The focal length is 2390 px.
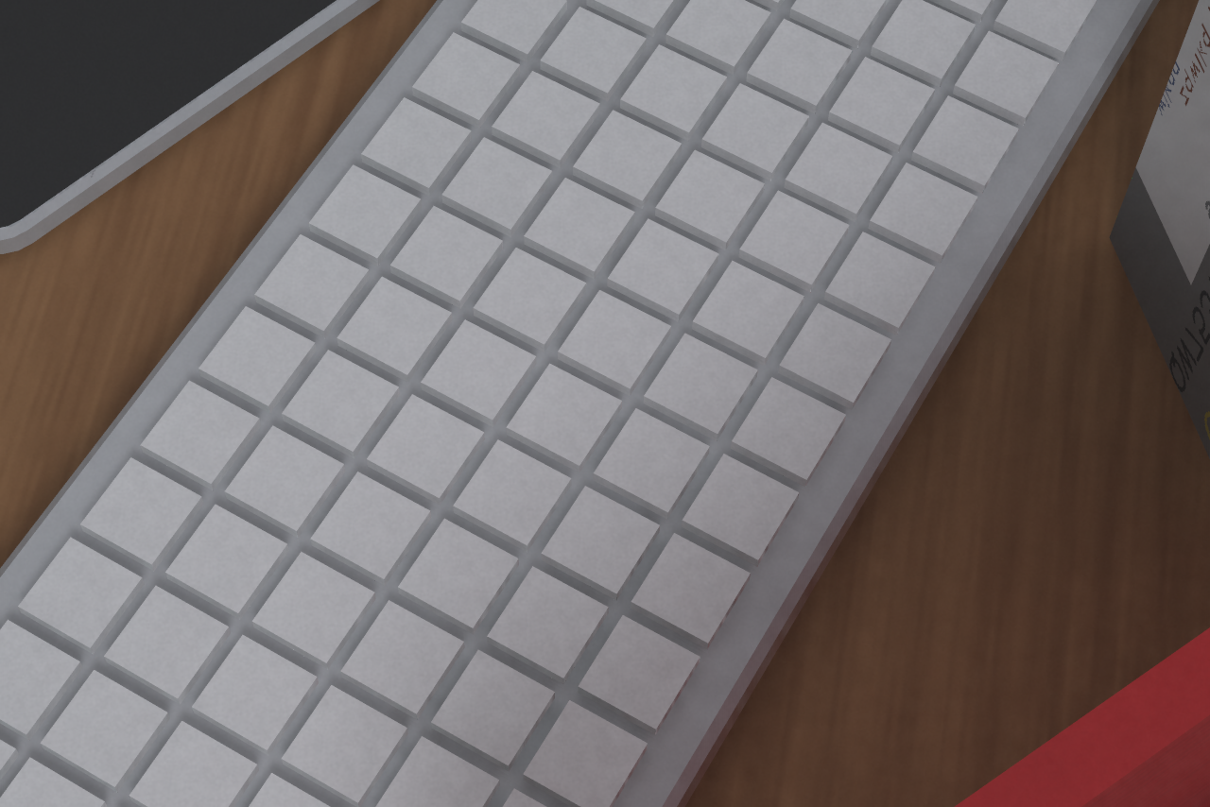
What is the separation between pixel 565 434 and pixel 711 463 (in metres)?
0.028

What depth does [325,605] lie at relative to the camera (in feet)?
1.421

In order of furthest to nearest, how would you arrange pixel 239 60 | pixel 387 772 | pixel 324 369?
pixel 239 60 > pixel 324 369 > pixel 387 772

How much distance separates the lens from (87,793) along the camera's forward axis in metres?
0.416

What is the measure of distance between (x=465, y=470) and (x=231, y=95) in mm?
106

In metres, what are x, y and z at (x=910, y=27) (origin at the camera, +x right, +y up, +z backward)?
(0.063, 0.078, -0.496)

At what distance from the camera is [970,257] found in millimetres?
473

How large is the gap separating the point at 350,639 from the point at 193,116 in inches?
4.97

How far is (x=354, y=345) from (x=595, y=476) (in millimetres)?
54

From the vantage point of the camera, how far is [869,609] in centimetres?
45.3

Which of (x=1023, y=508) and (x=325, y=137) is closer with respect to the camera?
(x=1023, y=508)

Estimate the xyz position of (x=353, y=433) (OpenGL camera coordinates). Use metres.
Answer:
(-0.047, -0.006, -0.450)

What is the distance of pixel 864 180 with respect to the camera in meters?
0.478

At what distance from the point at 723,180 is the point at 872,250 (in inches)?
1.31

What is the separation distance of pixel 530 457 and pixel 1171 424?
12.8 cm

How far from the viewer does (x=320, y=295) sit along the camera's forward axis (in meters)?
0.464

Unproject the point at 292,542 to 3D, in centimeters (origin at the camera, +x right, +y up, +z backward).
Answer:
(-5.8, -2.6, -44.2)

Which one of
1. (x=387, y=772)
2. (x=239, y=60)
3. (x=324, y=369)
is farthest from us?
(x=239, y=60)

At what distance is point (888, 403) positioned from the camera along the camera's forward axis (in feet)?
1.502

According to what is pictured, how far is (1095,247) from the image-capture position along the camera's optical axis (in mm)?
492

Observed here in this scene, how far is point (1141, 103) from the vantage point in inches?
20.02

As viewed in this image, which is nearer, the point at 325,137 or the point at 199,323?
the point at 199,323

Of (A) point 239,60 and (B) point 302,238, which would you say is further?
(A) point 239,60
